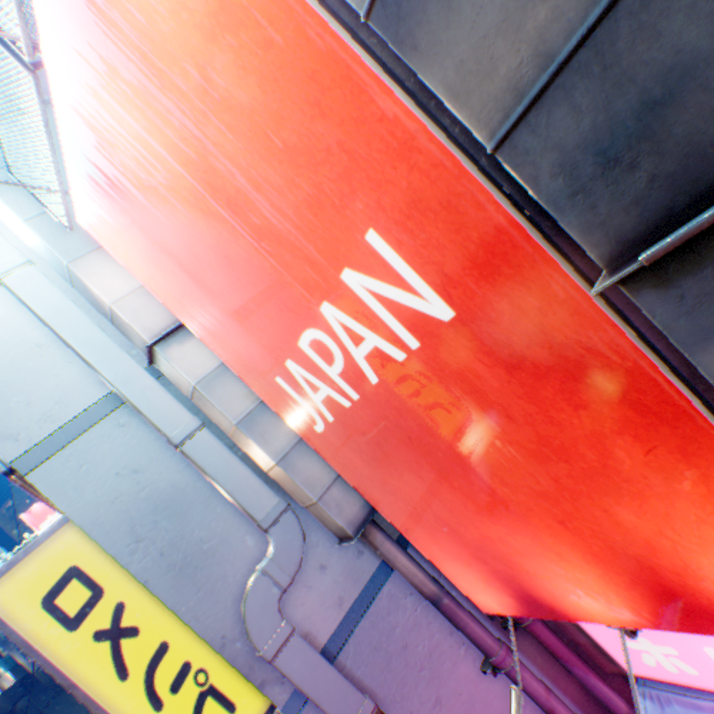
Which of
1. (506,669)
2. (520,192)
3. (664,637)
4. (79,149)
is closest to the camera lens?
(520,192)

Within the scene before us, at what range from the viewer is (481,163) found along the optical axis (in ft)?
5.27

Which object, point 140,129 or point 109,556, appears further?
point 109,556

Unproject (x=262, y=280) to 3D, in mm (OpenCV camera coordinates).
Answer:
(-575, -466, 2895)

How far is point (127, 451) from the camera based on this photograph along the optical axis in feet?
13.7

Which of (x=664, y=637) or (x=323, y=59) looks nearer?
(x=323, y=59)

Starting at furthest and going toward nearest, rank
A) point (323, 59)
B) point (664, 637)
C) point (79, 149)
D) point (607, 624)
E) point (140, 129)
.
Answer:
point (664, 637), point (79, 149), point (607, 624), point (140, 129), point (323, 59)

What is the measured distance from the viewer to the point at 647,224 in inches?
45.1

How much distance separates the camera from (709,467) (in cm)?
170

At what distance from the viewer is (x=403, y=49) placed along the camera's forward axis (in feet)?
4.22

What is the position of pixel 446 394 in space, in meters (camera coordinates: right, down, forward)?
(0.49, 0.21, 2.45)

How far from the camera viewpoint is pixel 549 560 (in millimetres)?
2820

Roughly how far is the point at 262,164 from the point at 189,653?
405 centimetres

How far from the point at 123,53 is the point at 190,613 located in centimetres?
391

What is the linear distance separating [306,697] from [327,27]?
184 inches

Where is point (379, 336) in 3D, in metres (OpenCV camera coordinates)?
(0.13, -0.11, 2.50)

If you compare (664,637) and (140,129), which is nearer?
(140,129)

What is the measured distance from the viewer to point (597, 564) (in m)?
2.53

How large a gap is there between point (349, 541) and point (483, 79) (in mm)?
3852

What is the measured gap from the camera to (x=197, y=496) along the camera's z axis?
13.8 feet

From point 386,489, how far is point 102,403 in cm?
266

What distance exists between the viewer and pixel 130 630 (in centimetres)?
394

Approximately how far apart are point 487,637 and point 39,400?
463cm
